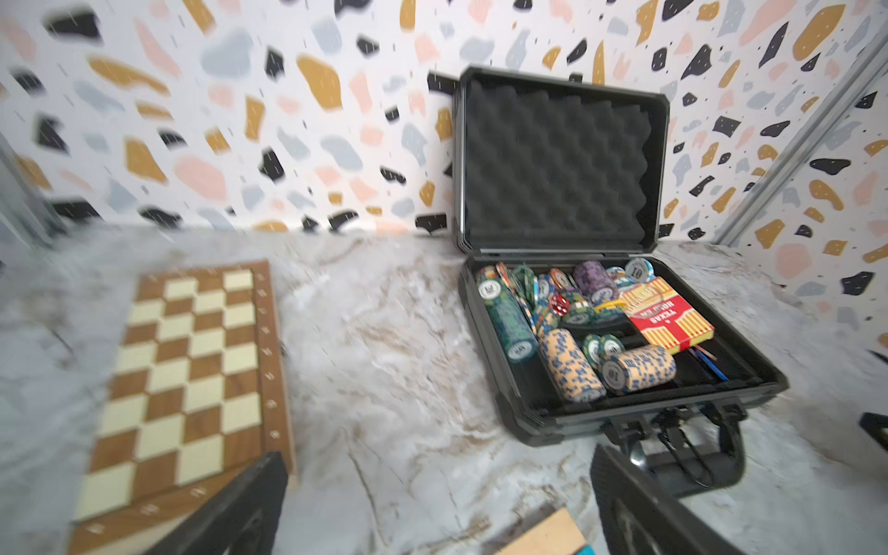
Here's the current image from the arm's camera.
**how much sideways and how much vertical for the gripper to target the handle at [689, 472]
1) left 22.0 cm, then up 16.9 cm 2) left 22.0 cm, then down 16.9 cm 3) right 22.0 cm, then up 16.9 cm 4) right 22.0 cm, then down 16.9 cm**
4

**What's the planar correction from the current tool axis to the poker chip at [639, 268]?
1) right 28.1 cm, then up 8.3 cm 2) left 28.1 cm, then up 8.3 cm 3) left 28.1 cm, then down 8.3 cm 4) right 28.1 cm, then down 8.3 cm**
4

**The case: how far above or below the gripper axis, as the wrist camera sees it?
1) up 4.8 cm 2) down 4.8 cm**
1

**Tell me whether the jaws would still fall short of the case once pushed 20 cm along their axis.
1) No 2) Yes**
2

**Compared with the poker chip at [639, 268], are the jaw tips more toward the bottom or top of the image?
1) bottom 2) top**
1

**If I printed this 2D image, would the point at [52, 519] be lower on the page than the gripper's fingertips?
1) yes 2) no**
1

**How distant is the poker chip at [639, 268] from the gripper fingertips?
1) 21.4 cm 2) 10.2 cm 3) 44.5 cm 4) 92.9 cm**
3

